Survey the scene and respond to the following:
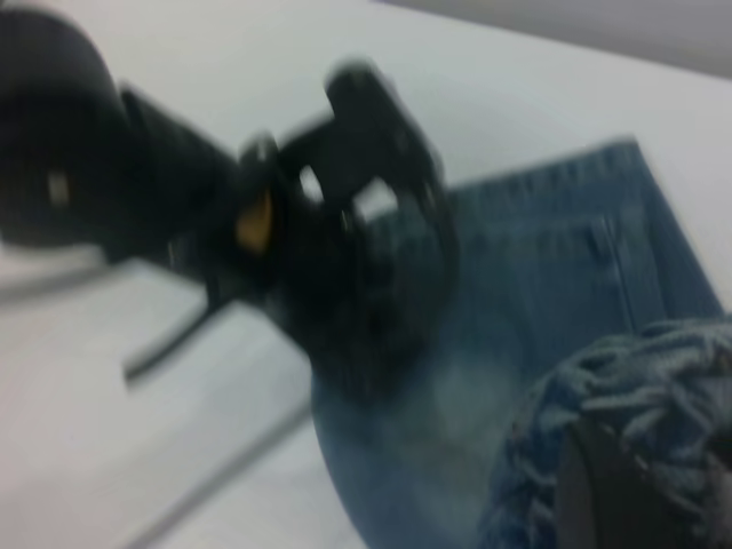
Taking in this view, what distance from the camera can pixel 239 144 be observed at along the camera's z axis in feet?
1.804

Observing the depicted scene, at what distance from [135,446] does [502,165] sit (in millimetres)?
298

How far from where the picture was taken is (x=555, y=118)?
446 millimetres

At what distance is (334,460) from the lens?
0.391m

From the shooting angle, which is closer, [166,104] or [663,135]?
[663,135]

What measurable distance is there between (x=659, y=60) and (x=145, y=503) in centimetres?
43.9

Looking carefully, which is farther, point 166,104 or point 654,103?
point 166,104

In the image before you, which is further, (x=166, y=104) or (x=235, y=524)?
(x=166, y=104)

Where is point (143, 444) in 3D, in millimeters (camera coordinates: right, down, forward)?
(-140, 106, 453)

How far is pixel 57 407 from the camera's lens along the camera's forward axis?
0.496 m

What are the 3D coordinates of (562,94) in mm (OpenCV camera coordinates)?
(131, -121, 453)

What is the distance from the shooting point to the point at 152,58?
649mm

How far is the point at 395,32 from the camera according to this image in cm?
54.0

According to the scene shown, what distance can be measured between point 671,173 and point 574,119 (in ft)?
0.236

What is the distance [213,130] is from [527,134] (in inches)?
10.18

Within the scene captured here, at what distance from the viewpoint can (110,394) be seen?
48.4cm

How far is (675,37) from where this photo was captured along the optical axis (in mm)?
464
